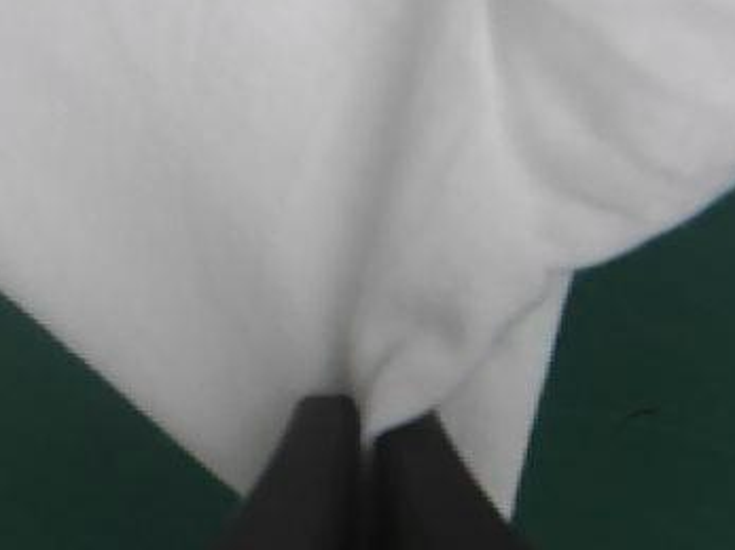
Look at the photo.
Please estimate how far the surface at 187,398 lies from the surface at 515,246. 55 millimeters
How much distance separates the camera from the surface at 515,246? 127 millimeters
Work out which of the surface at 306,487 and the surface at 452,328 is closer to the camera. the surface at 306,487
